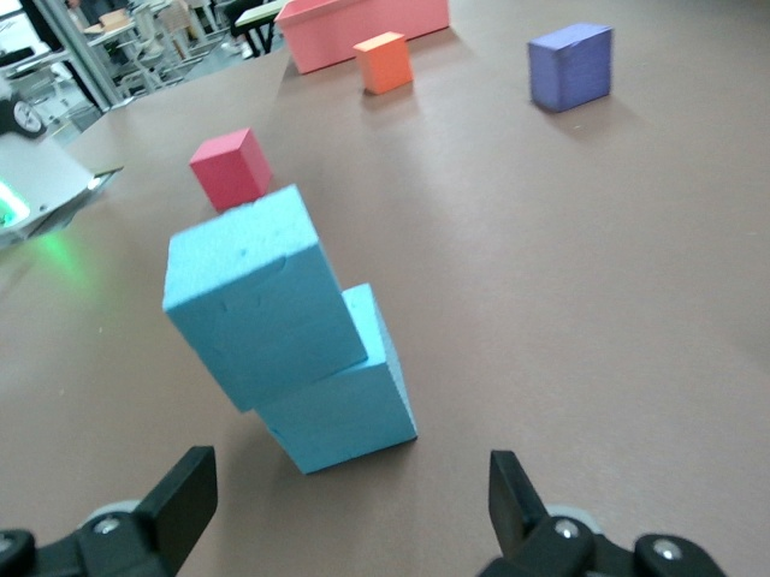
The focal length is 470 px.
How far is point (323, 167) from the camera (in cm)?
52.7
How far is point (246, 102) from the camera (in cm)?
86.3
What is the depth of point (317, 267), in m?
0.166
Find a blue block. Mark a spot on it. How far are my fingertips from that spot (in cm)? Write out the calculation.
Where the fingertips would meet: at (357, 459), depth: about 16.4 cm
Blue block: at (570, 59), depth: about 43.3 cm
Forward = object depth - fingertip depth = 43.3 - 16.4 = 26.9 cm
Right of the fingertips: about 18.2 cm
Down from the fingertips: about -27.7 cm
Distance = sqrt(forward^2 + right^2 + down^2) = sqrt(26.9^2 + 18.2^2 + (-27.7)^2) = 42.7 cm
